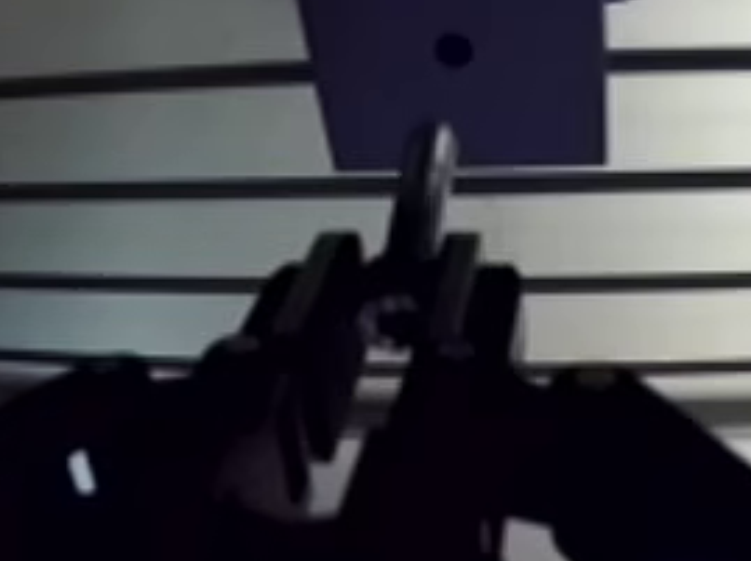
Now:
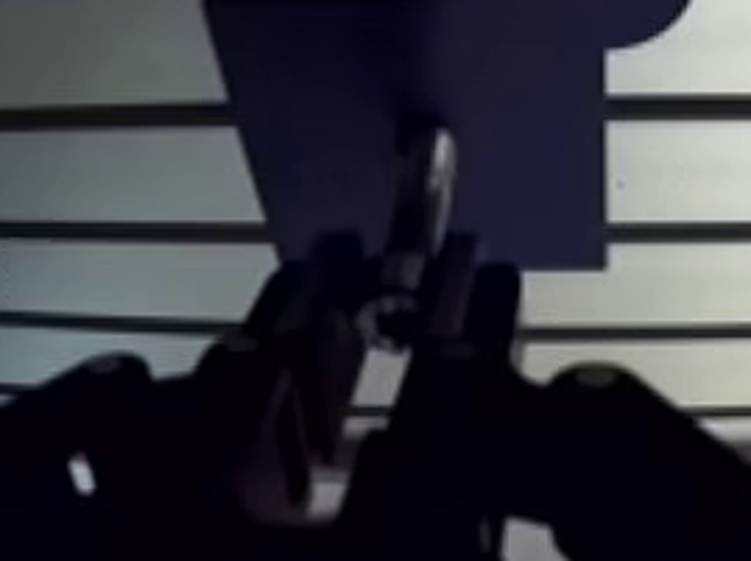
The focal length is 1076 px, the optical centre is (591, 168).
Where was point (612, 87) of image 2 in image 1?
[610, 41]
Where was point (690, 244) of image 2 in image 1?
[686, 192]
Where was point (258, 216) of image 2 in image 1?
[305, 171]
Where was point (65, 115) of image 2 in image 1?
[138, 80]
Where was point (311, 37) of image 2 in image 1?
out of view
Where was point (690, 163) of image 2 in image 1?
[683, 112]
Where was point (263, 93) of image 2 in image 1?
[326, 7]
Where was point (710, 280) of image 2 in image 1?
[705, 228]
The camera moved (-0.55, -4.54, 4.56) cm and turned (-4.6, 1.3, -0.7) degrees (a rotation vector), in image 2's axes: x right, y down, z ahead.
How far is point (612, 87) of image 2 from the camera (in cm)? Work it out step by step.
In image 1: (610, 41)
Lens distortion: small
Corrected for the turn = (610, 41) rotated by (4.6, -1.3, 0.7) degrees = (588, -47)
Disparity in y = -47 − 87 = -134 px
Pixels from centre = -47 − 168 = -215 px
Depth = (focal length × move down − pixels from centre × move ahead) / disparity = (1076 × (-4.54) − (-215) × 4.56) / (-134) = (-4885.04 − (-980.4)) / (-134) = -3904.64 / (-134) = 29.1 cm
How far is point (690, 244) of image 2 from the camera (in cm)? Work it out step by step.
In image 1: (686, 192)
Lens distortion: small
Corrected for the turn = (686, 192) rotated by (4.6, -1.3, 0.7) degrees = (662, 107)
Disparity in y = 107 − 244 = -137 px
Pixels from centre = 107 − 168 = -61 px
Depth = (focal length × move down − pixels from centre × move ahead) / disparity = (1076 × (-4.54) − (-61) × 4.56) / (-137) = (-4885.04 − (-278.16)) / (-137) = -4606.88 / (-137) = 33.6 cm
